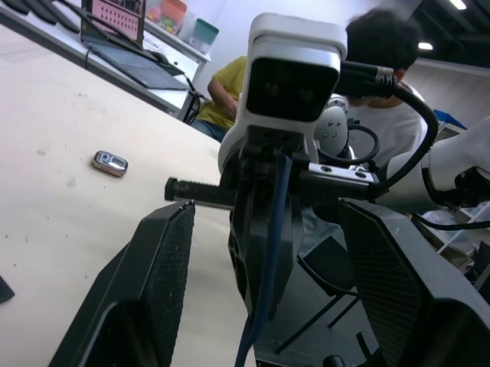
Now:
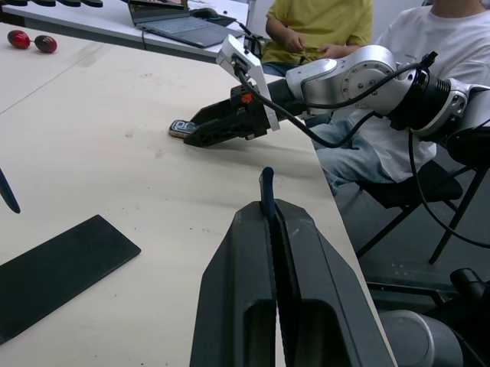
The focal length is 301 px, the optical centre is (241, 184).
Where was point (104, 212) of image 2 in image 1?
out of view
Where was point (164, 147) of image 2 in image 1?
[79, 177]
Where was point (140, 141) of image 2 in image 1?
[53, 163]
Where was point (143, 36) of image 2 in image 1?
[87, 55]
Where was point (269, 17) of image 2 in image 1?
[214, 77]
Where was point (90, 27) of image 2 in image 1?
[29, 24]
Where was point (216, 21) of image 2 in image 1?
[165, 67]
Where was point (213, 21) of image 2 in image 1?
[162, 67]
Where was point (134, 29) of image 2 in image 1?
[79, 45]
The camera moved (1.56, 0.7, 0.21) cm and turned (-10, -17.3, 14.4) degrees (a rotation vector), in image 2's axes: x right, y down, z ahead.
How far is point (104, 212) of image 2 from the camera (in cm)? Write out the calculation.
In image 1: out of view, so can't triangulate
Depth by eye ~ 25.9 cm
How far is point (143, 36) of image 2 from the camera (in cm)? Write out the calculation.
In image 1: (87, 55)
Lens distortion: small
Without the rotation = (87, 55) rotated by (10, 17.3, -14.4) degrees = (150, 39)
Parallax in x = 150 - 143 = 7 px, too small to triangulate
Depth by eye ~ 83.3 cm
